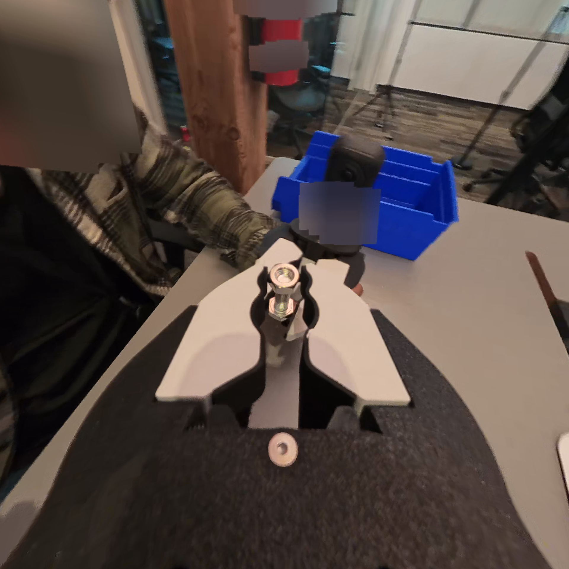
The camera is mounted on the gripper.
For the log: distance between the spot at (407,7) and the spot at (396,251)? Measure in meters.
approx 4.692 meters

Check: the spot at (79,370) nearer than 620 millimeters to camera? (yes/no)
Yes.

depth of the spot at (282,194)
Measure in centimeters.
Around 41.9 centimeters.

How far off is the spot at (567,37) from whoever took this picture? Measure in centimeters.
About 296.3 centimeters from the camera.

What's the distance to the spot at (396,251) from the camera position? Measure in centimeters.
Depth: 43.5 centimeters.

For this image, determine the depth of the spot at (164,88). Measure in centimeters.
It's 295.7 centimeters away.

